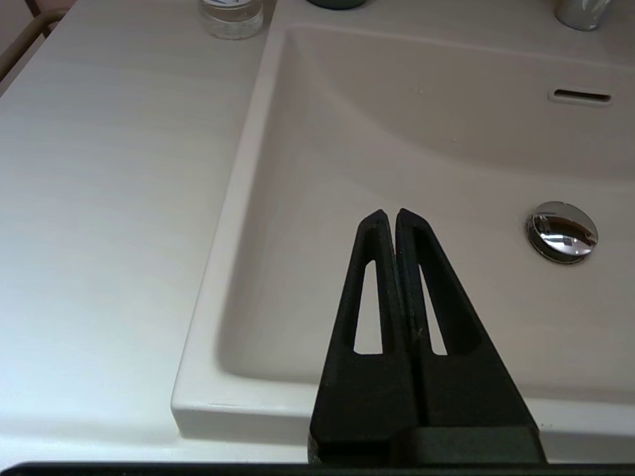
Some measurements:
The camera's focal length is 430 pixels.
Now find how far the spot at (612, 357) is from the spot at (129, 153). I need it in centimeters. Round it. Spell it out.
forty-six centimetres
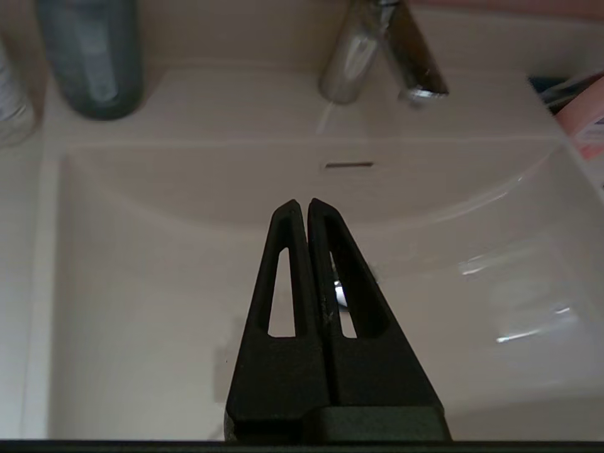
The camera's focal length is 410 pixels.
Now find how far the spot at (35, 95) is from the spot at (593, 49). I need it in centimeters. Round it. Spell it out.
sixty-nine centimetres
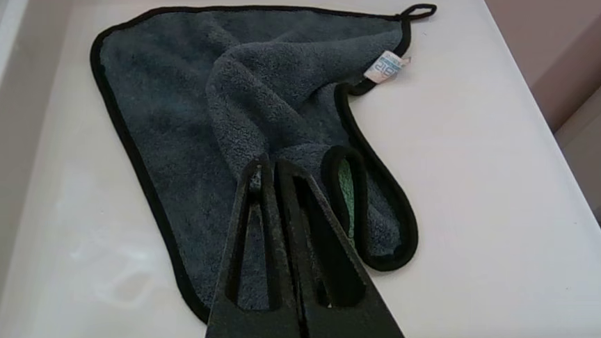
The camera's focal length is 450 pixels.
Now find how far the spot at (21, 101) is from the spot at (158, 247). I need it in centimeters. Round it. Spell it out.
fourteen centimetres
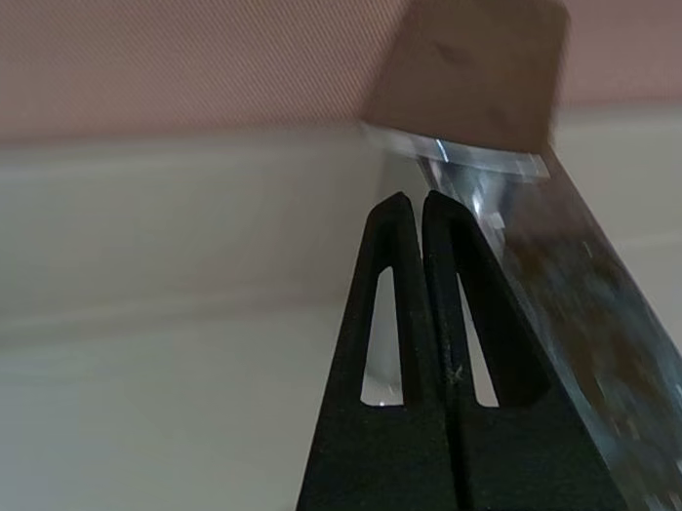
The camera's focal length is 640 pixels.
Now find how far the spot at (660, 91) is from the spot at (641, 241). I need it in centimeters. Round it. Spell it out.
nine centimetres
